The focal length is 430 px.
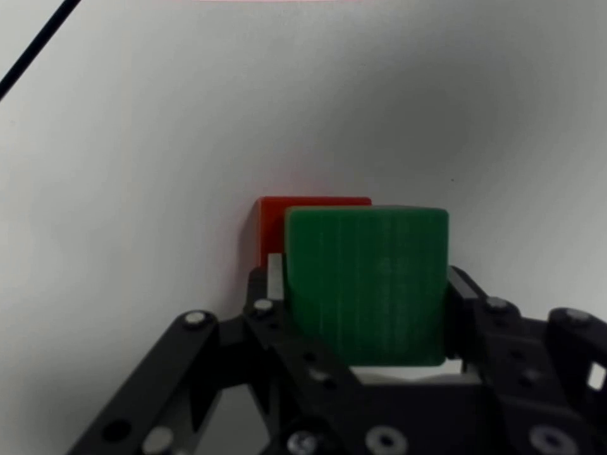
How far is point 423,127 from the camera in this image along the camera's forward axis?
24.7 cm

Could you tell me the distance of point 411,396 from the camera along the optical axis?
3.51 inches

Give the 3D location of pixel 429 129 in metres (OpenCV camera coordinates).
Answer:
(0.070, -0.055, 0.248)

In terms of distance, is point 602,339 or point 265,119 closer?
point 602,339

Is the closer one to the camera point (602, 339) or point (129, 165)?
point (602, 339)

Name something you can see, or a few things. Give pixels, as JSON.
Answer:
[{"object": "red block", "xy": [274, 221]}]

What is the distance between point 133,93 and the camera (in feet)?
0.730

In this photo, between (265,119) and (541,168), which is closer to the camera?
(265,119)

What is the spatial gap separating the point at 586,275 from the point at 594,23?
14.3 cm

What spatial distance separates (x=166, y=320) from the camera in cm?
23.4

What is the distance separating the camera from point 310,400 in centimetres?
8.2

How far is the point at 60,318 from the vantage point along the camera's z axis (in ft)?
0.740

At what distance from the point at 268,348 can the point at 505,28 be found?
0.235 m

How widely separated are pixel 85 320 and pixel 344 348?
6.24 inches

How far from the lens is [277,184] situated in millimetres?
238

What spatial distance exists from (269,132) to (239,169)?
0.084 ft

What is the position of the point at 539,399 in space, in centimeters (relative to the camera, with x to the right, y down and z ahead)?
(4.3, 3.2, 8.4)

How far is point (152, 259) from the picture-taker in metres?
0.230
